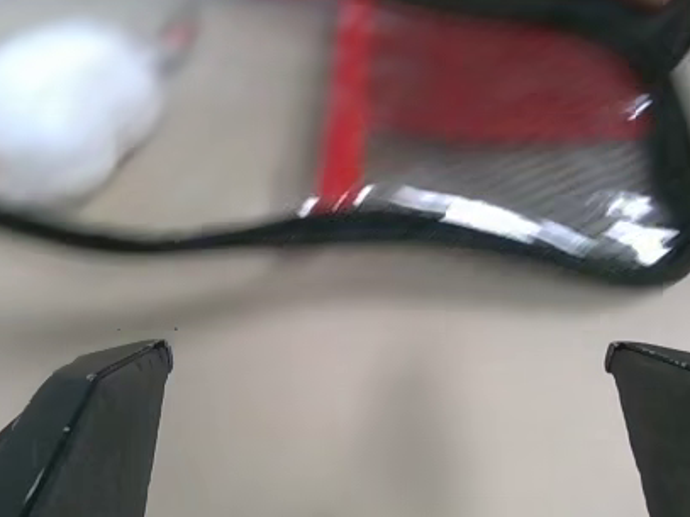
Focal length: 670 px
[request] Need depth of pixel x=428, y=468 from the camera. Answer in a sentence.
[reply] The estimated depth of pixel x=428, y=468 from the camera is 154 mm.
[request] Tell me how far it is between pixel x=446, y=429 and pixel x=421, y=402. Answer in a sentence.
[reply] In the real scene, pixel x=446, y=429 and pixel x=421, y=402 are separated by 10 mm, point to point.
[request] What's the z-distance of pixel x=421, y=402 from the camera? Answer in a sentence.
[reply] From where the picture was taken, pixel x=421, y=402 is about 168 mm away.
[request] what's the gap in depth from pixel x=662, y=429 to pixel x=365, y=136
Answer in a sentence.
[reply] The range offset of pixel x=365, y=136 beyond pixel x=662, y=429 is 136 mm.
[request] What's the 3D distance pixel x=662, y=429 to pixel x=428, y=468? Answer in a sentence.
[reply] Pixel x=428, y=468 lies at a distance from pixel x=662, y=429 of about 76 mm.
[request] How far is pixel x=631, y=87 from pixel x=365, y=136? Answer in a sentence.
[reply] As the crow flies, pixel x=631, y=87 to pixel x=365, y=136 is 106 mm.
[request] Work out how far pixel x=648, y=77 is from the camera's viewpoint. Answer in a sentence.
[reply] The estimated depth of pixel x=648, y=77 from the camera is 253 mm.
